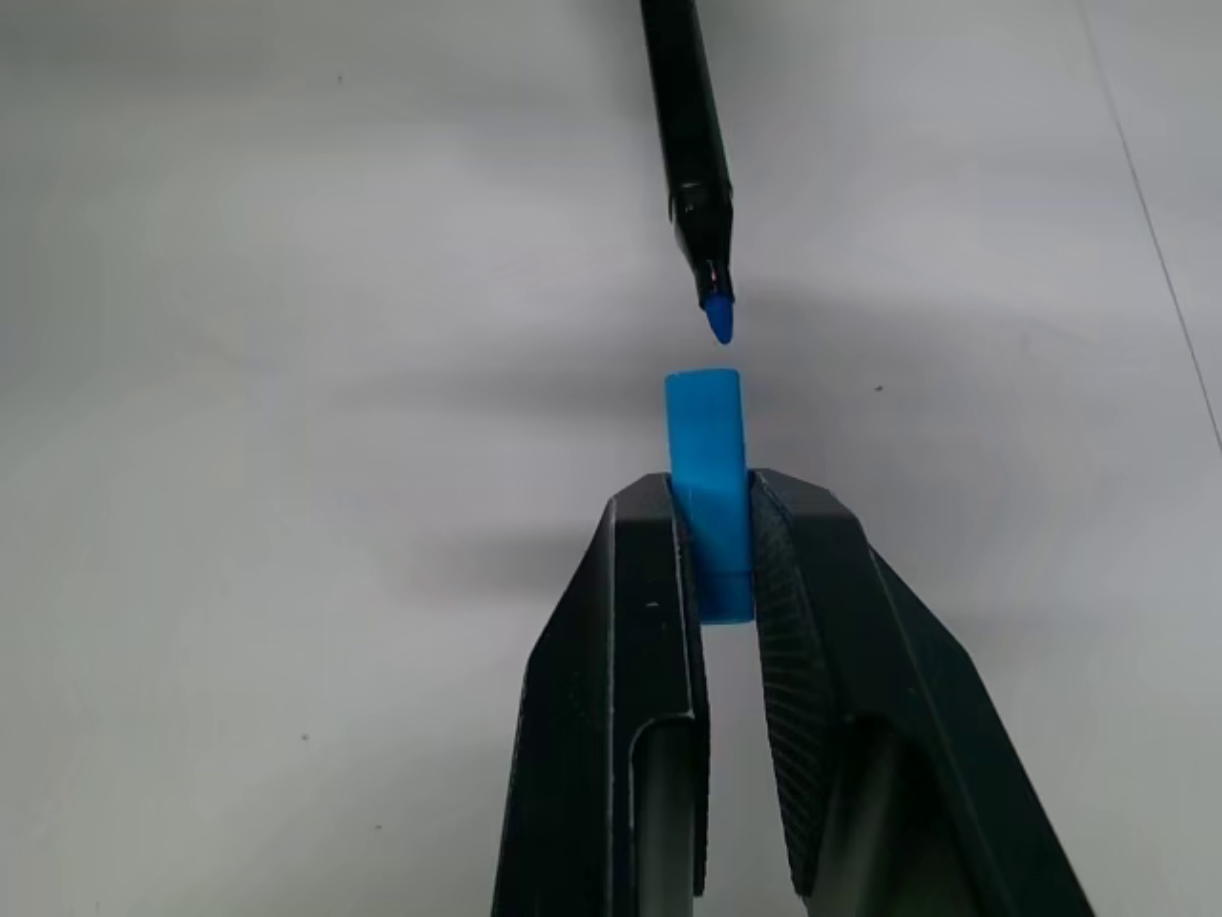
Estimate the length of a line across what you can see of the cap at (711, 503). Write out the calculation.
Actual size ≈ 3.3 cm
Edge pixels: (701, 369), (721, 622)
Size in pixels = √((721 - 701)² + (622 - 369)²) = 254 px
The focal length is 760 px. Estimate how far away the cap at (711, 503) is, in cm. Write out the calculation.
Distance from the camera = focal length · actual size / size in pixels = 760 · 3.3 / 254 = 9.9 cm
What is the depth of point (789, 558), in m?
0.073
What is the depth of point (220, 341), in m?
0.171
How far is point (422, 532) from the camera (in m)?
0.167
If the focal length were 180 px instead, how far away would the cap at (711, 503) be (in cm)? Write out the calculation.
Distance from the camera = focal length · actual size / size in pixels = 180 · 3.3 / 254 = 2.3 cm
